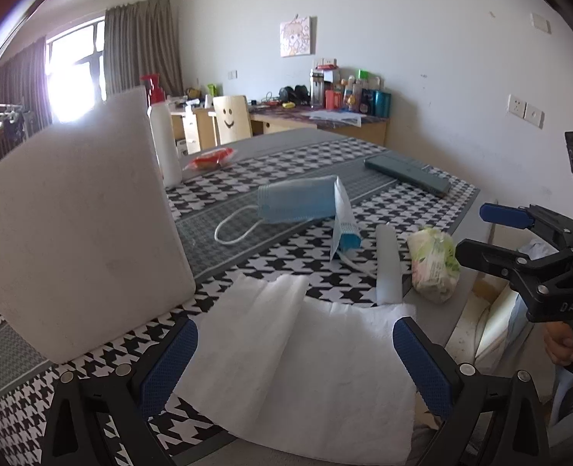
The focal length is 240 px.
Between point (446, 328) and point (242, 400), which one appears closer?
point (242, 400)

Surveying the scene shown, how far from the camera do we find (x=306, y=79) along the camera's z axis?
4.446 feet

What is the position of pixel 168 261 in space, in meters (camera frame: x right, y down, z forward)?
(-0.082, 0.019, 0.149)

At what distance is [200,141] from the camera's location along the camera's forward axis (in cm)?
169.0

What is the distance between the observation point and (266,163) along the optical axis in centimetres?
42.8

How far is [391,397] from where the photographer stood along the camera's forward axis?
4.36 inches

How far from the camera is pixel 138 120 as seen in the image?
0.314 ft

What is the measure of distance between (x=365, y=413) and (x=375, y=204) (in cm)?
25.3

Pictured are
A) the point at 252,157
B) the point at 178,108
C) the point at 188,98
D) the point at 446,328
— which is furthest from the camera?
the point at 188,98

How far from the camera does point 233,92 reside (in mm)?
2025

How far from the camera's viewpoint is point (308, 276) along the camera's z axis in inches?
7.88

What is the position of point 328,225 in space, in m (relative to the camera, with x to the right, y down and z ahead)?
(0.047, -0.008, 0.260)

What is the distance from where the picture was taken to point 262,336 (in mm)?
142

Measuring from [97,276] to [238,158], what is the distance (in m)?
0.385

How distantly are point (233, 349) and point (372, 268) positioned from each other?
13.8 cm

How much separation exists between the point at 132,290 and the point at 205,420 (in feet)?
0.329

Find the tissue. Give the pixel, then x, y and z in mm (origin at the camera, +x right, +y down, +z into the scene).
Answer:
(308, 352), at (14, 78, 141)

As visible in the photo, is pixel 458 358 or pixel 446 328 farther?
pixel 458 358
